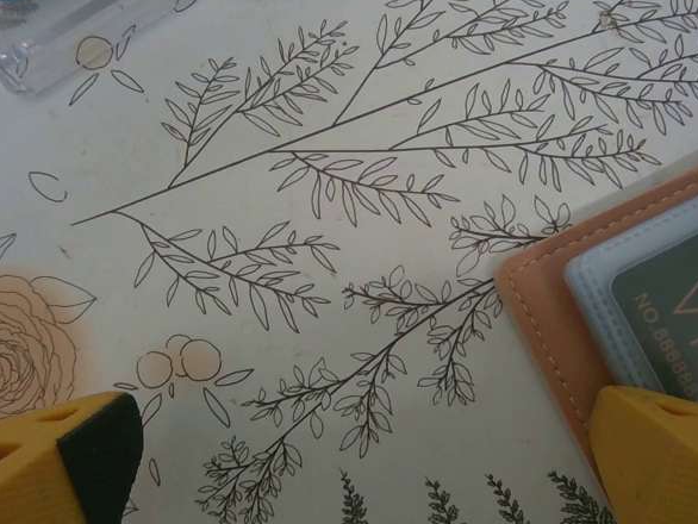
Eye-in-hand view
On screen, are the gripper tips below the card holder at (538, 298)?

Yes.

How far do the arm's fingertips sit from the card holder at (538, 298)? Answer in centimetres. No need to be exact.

~4 centimetres.

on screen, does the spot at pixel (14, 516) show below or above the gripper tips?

Below.

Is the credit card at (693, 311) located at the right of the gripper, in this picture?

Yes.

